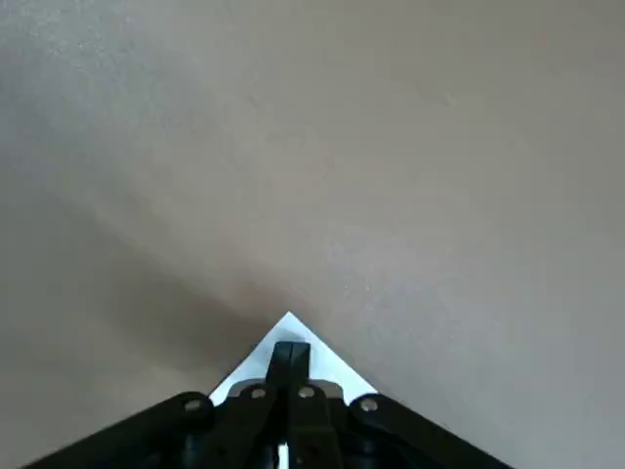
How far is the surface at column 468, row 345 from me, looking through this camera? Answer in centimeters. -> 17.5 cm
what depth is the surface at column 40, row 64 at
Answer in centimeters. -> 12.8 cm
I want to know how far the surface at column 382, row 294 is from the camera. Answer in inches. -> 6.4 in
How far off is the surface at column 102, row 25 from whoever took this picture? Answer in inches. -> 5.2 in
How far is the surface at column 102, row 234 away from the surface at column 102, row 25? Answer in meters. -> 0.073 m
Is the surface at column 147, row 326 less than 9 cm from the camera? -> No
